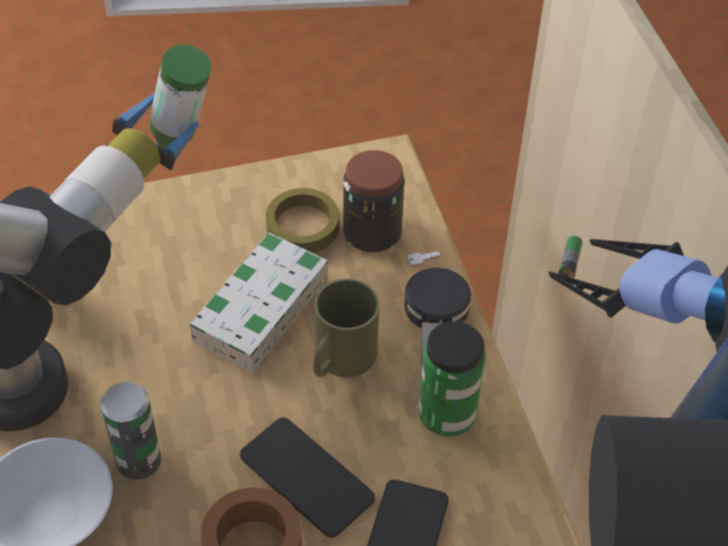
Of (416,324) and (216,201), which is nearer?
(416,324)

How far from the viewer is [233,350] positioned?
5.155 ft

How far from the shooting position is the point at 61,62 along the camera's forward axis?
3008 millimetres

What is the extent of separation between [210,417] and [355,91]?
154.7cm

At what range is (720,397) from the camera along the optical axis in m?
0.895

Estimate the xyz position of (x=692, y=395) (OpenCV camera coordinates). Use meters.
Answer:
(0.238, 0.088, 0.918)

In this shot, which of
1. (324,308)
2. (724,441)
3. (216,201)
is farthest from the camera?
(216,201)

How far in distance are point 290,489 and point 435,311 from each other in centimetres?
29.8

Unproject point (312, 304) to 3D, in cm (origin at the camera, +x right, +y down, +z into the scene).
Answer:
(-6.7, 4.1, 165.5)

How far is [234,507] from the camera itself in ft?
4.649

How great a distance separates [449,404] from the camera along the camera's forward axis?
4.824 feet

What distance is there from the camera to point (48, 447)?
147.1cm

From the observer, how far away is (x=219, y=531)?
55.76 inches

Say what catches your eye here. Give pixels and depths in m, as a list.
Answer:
- key (419, 257): 1.703 m

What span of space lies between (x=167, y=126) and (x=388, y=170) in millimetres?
293

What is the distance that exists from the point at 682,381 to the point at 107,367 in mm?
708

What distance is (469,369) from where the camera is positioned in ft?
4.675

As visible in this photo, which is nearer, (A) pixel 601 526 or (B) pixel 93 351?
(A) pixel 601 526
